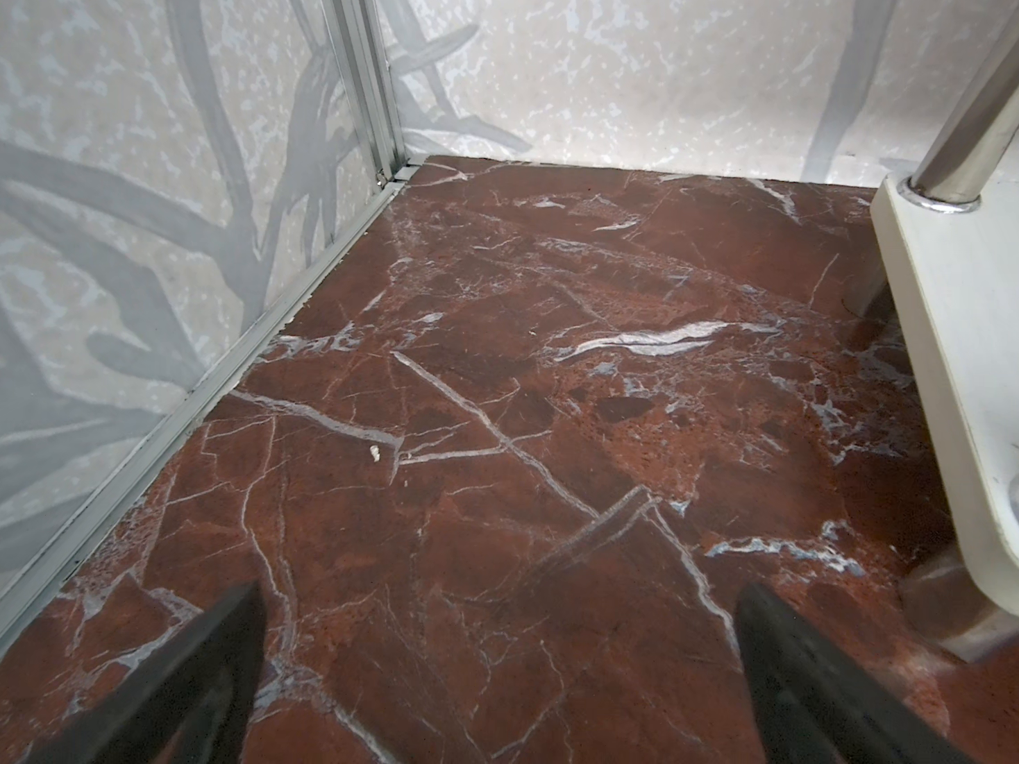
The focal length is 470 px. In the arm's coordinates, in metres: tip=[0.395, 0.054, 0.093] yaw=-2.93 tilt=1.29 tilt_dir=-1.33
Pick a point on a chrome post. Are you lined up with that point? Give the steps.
Chrome post: at (949, 178)
Going straight down, the gripper lands at: (520, 718)
Offset right in the picture ≈ 0.197 m
Offset up in the picture ≈ 0.160 m
Picture right, in the arm's axes = (cos(yaw), sin(yaw)) = (cos(-2.93), sin(-2.93)) = (-0.978, -0.210)
Picture up, in the arm's axes = (-sin(yaw), cos(yaw)) = (0.210, -0.978)
Move = offset right · picture right + offset up · picture up = 0.197 · (-0.978, -0.210) + 0.160 · (0.210, -0.978) = (-0.159, -0.198) m
Goal = tip + move = (0.395, 0.054) + (-0.159, -0.198) = (0.236, -0.144) m
Length of the move = √((-0.159)² + (-0.198)²) = 0.254 m
Lined up (within 0.02 m)? 0.254 ≥ 0.02, so no
